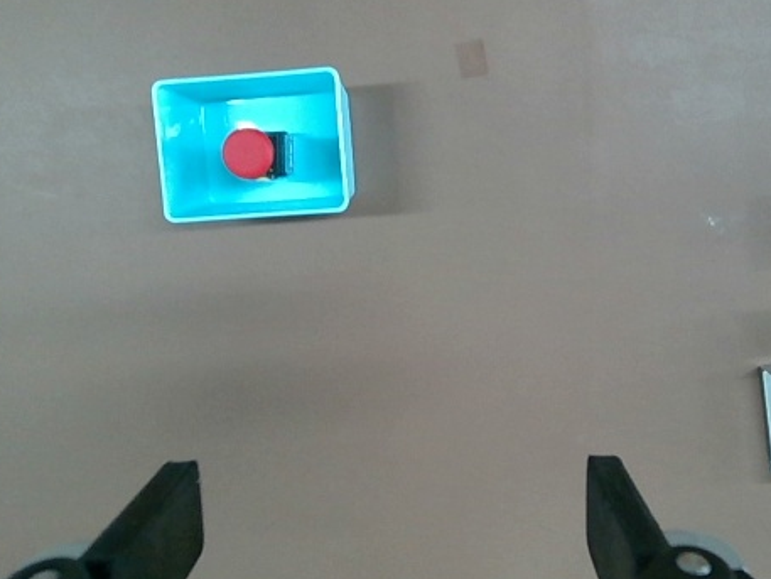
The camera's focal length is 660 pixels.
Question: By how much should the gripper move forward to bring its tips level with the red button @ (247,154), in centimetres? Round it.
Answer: 33

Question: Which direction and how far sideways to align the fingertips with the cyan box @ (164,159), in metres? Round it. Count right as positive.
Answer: -0.20

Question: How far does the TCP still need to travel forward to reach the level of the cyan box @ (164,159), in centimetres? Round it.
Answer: 35

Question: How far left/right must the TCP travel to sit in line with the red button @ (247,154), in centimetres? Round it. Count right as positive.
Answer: -13

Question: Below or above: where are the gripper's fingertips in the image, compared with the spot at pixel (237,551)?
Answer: above

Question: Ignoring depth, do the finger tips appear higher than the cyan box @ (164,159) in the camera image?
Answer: no

